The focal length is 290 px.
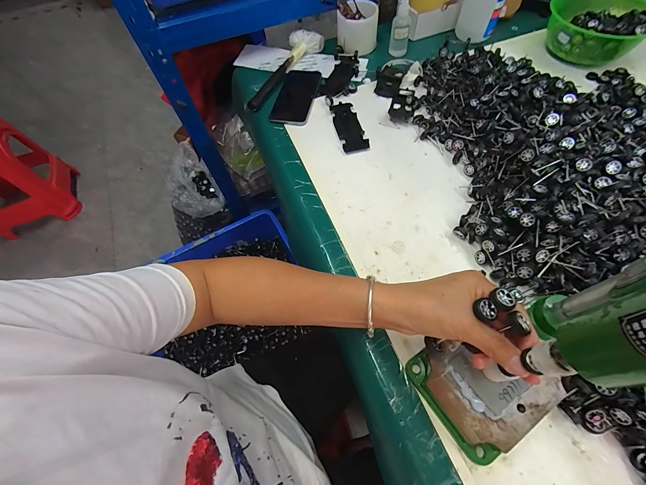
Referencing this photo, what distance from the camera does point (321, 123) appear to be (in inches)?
22.10

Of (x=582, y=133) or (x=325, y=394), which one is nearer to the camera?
(x=582, y=133)

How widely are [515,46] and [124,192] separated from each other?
1839 mm

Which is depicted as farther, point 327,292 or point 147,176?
point 147,176

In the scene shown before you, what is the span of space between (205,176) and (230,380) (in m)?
1.00

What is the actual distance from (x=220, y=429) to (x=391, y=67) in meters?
0.69

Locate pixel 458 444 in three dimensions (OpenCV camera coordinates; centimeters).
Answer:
(14.4, 21.5, 31.0)

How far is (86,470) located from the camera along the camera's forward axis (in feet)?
0.54

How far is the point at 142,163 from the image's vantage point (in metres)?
1.61

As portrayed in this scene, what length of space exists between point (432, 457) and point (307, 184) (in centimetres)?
39.7

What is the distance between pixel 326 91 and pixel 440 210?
1.168 feet

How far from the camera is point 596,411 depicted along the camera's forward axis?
0.977ft

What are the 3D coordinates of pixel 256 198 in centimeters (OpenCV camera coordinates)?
(-25.2, -16.7, 110.8)

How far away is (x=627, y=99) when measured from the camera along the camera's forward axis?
1.703 ft

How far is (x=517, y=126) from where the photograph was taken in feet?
1.48

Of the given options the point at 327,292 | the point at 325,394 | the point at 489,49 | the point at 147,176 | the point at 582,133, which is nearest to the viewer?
the point at 327,292

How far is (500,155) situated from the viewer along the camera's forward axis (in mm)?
454

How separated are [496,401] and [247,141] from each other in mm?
810

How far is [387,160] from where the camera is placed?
19.99 inches

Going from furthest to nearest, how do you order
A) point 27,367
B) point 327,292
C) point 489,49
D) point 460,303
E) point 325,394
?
1. point 489,49
2. point 325,394
3. point 327,292
4. point 460,303
5. point 27,367

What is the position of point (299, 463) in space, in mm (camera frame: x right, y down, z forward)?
(-30, 282, 372)

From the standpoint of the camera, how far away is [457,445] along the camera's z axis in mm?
309
